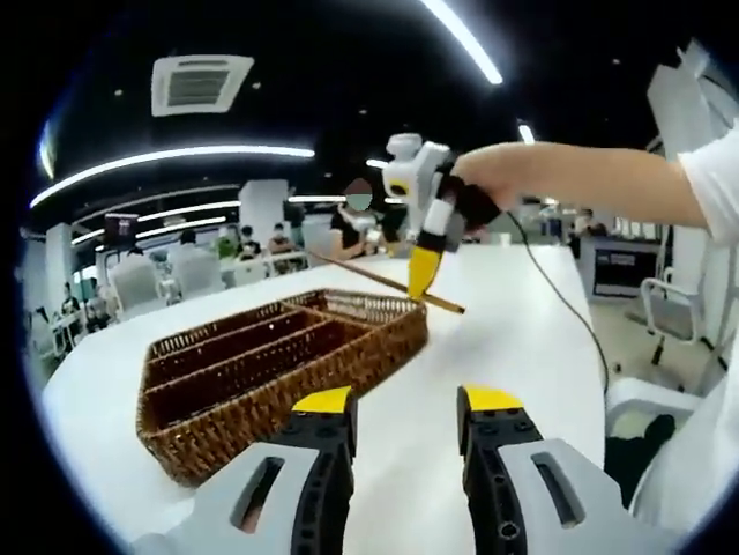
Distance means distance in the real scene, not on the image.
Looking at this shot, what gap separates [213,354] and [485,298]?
1.559ft

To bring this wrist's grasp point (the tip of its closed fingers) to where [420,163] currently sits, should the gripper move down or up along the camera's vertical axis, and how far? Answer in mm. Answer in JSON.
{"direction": "up", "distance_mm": 181}

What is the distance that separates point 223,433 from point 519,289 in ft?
1.861

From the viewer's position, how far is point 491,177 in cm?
23.6

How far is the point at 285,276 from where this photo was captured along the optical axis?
1.020 m

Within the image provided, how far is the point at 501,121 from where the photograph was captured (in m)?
2.774

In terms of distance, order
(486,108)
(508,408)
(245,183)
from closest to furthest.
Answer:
(508,408) → (486,108) → (245,183)

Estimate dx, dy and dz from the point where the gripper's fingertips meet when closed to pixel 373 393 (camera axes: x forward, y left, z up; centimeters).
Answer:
(9.2, 1.8, -5.2)

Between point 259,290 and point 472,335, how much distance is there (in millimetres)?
726

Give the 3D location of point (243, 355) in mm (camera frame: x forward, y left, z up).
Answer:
(203, 151, -70)

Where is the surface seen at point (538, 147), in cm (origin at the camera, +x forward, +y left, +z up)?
(20.6, -15.9, 15.2)

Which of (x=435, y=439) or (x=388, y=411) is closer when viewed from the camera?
(x=435, y=439)

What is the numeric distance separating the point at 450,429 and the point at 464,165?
0.817 ft

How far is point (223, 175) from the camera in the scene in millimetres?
3158

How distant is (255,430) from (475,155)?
1.063 ft

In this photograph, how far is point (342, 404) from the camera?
0.090 metres

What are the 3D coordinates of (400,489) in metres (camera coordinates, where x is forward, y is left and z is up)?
(0.111, -0.003, -0.124)

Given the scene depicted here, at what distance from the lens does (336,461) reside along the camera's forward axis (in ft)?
0.204

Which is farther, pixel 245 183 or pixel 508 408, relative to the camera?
pixel 245 183

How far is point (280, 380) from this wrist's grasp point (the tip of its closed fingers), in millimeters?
88

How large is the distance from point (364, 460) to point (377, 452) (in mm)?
11

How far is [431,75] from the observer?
191.8 centimetres

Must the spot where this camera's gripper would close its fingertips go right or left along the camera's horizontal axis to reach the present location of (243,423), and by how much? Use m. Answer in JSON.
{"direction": "left", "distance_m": 0.104}

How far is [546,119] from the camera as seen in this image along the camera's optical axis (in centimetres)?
251.4

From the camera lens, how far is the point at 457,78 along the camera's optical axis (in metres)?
1.941

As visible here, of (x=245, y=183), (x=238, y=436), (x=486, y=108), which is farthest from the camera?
(x=245, y=183)

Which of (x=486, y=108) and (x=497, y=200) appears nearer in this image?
(x=497, y=200)
